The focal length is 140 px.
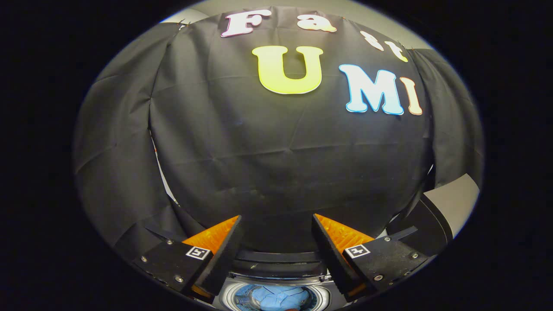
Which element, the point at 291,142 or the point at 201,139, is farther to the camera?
the point at 291,142

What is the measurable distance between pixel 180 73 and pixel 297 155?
2.347 ft

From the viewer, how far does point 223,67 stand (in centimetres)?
45.5

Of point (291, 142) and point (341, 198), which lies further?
point (341, 198)

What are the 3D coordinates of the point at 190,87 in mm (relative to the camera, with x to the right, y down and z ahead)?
(-383, -358, 432)

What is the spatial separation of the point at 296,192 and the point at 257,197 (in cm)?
19.6

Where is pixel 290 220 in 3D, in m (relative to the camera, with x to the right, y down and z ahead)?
(0.054, 0.388, 0.737)

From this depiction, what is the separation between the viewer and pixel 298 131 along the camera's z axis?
0.604 m

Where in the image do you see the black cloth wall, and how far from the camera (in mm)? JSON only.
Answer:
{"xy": [285, 155], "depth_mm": 626}

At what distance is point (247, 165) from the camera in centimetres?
60.7

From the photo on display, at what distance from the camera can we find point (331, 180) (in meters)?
0.684

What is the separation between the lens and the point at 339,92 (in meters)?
0.554

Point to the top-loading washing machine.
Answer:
(276, 263)

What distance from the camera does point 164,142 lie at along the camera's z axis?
44.1 centimetres

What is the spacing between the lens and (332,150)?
0.637 meters

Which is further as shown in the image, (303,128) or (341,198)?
(341,198)

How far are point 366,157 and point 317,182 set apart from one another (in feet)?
0.994

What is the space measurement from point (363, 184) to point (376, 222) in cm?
48.8

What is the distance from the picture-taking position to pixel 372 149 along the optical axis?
631 millimetres
